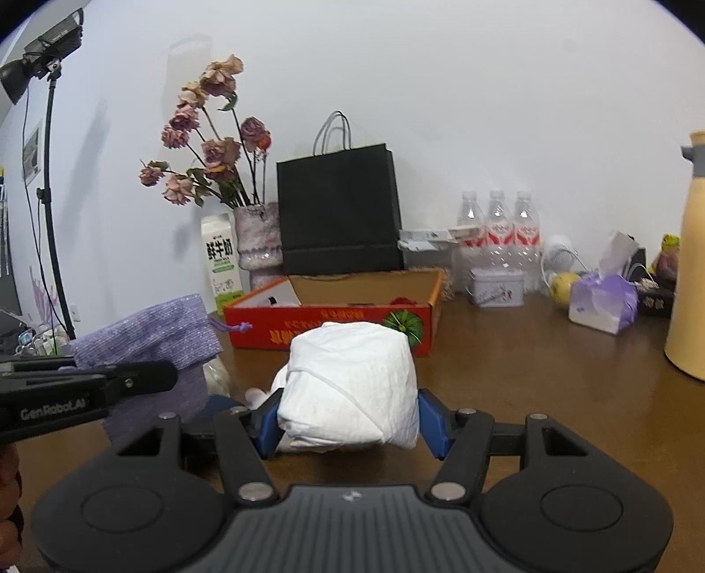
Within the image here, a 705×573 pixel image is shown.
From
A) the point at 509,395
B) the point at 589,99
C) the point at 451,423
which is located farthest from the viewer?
the point at 589,99

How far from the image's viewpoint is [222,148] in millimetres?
566

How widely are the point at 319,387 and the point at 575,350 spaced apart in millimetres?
418

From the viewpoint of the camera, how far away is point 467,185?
0.663 m

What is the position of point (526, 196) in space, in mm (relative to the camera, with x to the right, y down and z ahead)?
(372, -263, 602)

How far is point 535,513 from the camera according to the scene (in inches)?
1.77

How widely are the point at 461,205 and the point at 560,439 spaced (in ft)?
2.291

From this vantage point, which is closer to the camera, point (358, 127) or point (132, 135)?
point (358, 127)

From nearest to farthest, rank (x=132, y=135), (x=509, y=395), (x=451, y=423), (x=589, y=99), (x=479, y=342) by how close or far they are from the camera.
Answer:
(x=451, y=423), (x=509, y=395), (x=479, y=342), (x=589, y=99), (x=132, y=135)

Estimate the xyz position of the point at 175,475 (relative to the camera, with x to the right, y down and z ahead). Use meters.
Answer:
(-0.037, 0.033, 0.055)

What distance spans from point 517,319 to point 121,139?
1.384 metres

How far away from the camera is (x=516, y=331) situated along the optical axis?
47.3 centimetres

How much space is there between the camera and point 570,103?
0.514 meters

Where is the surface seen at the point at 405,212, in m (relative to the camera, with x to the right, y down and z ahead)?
(0.120, -0.243, 0.723)

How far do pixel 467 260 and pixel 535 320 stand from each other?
22.0cm

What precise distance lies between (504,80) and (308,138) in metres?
0.500

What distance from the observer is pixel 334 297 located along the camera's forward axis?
2.276 feet

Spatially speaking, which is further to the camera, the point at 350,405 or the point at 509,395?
the point at 509,395

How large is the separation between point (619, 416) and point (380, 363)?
0.937 ft

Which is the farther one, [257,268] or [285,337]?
[257,268]

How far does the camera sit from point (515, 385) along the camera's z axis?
1.092 feet

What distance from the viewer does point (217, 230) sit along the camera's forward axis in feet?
2.267

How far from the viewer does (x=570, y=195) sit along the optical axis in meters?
0.594
